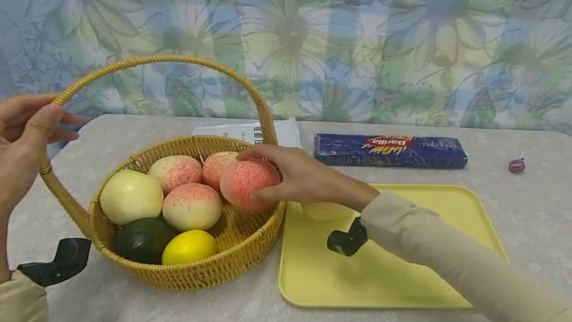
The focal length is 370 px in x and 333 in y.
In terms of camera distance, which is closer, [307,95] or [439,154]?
[439,154]

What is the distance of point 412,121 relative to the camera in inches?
29.00

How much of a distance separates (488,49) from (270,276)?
54.8 centimetres

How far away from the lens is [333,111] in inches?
29.23

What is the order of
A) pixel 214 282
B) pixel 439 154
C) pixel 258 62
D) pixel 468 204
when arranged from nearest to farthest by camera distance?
pixel 214 282 → pixel 468 204 → pixel 439 154 → pixel 258 62

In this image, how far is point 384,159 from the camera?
0.636 m

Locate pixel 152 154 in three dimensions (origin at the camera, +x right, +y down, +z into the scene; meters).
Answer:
(-0.199, -0.012, 0.584)

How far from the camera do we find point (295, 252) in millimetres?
515

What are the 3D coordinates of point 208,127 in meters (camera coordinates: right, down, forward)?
(-0.151, -0.075, 0.743)

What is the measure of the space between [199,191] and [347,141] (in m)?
0.280

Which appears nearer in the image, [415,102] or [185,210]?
[185,210]

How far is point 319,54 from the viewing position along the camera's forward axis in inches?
26.11

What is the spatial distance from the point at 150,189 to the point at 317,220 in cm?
23.4

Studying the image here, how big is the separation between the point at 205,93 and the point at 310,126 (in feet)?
0.727

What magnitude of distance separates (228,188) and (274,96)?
0.324 m

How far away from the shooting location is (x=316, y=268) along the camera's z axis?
0.497 metres

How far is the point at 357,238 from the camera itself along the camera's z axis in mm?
414

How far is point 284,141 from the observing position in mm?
701

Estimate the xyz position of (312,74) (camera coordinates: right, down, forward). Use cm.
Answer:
(5.1, -18.6, 70.0)

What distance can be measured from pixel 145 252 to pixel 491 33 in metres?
0.638

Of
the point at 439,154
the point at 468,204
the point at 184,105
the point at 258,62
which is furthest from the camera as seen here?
the point at 184,105

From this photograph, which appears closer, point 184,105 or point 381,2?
point 381,2

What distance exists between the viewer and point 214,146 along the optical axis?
1.990 feet
